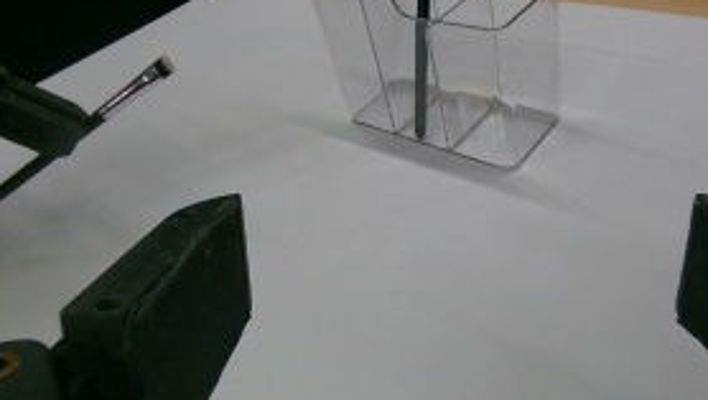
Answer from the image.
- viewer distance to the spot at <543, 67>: 281 mm
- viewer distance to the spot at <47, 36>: 1284 mm
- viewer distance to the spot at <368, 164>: 336 mm
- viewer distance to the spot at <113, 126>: 456 mm
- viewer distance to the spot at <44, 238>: 363 mm
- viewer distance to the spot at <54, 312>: 311 mm
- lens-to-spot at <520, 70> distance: 264 mm
